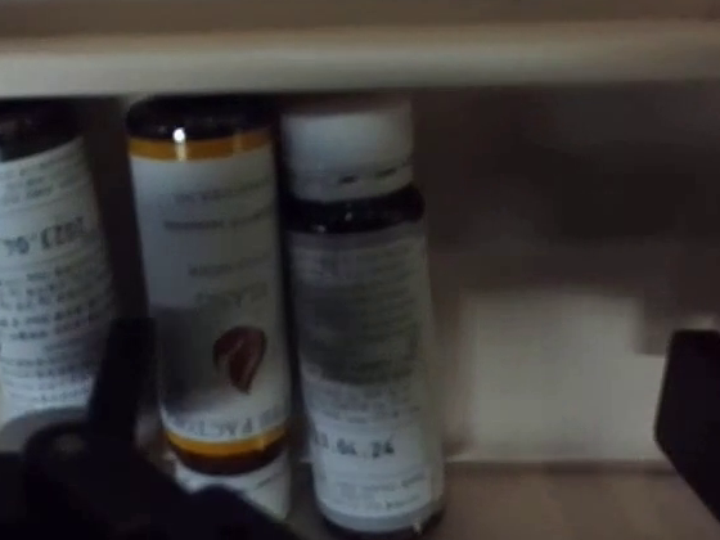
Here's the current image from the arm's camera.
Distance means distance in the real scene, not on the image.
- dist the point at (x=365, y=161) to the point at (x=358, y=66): 1.5 cm
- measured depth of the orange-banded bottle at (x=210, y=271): 14.9 cm
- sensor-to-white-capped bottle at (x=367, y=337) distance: 15.6 cm
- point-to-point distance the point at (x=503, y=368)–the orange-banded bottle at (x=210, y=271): 6.6 cm
